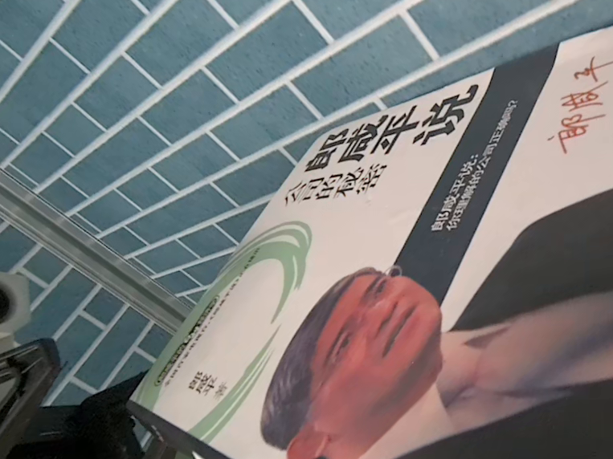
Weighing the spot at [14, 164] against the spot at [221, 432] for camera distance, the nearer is the spot at [221, 432].
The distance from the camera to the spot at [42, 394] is 10 in.
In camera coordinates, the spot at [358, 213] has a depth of 10 in.
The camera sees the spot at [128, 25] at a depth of 19 in.
